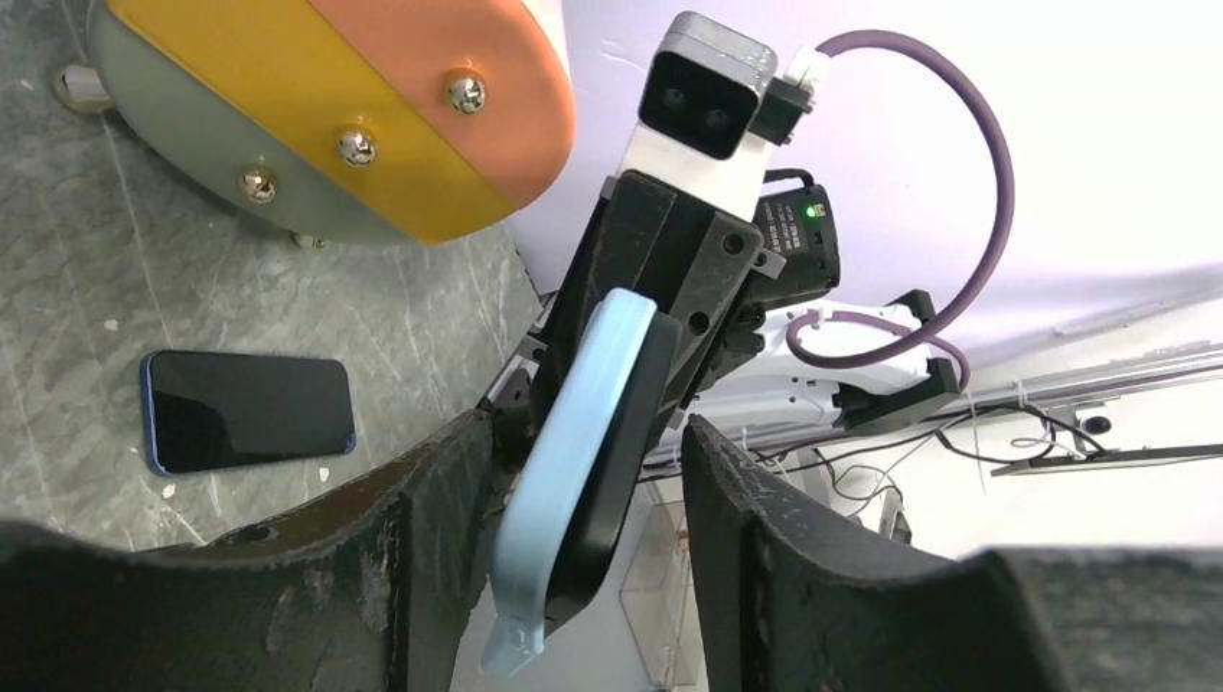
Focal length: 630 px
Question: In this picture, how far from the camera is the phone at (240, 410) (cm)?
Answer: I'd estimate 38.3 centimetres.

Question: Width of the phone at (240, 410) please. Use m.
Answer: Maybe 0.069 metres.

